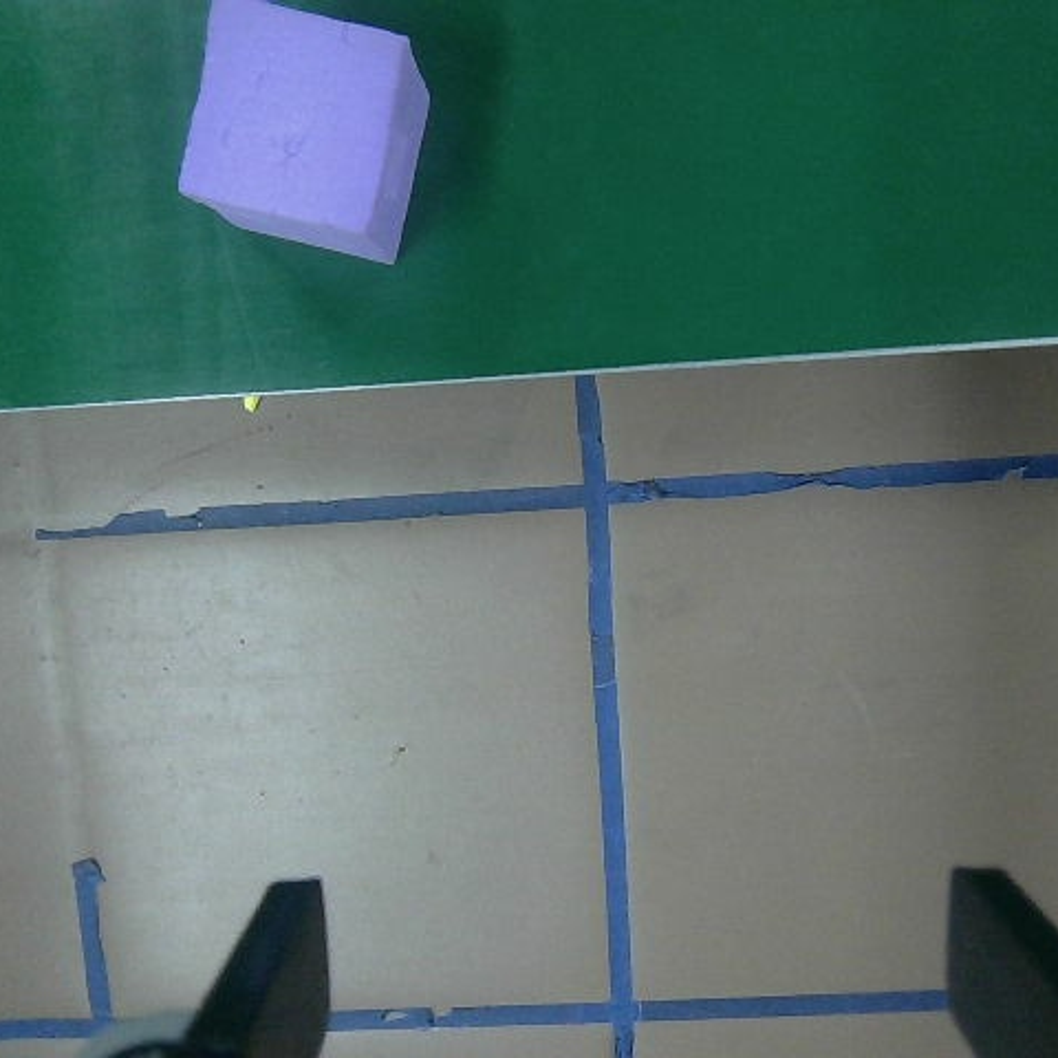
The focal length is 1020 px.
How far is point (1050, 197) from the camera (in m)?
0.36
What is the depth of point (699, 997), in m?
0.47
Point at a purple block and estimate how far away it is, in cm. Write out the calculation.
Location: (305, 128)
Edges: (196, 104), (420, 152)
Span in the image = sqrt((420 - 196)**2 + (152 - 104)**2) = 229 px
Actual span ~ 7.2 cm
Distance from the camera = focal length * actual span / span in the image = 1020 * 7.2 / 229 = 32.1 cm
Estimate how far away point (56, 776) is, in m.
0.47
